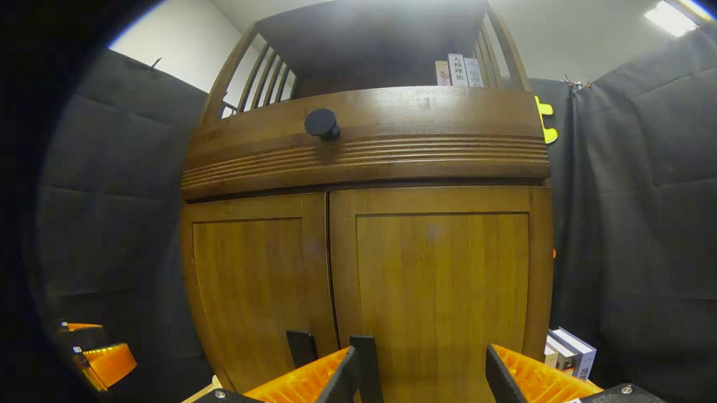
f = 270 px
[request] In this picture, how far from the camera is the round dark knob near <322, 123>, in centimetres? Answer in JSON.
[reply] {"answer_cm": 31.0}
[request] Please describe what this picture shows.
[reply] The picture shows a brown wooden cabinet with two closed doors and a round dark knob above them, with a few books on top and orange-and-black gripper fingers at the bottom edge.
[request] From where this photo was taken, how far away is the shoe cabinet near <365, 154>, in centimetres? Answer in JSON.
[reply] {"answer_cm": 32.1}
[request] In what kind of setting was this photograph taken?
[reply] Indoors, in an area enclosed by dark curtains.
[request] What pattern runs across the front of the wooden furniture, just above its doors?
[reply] A band of parallel horizontal grooves runs across it.
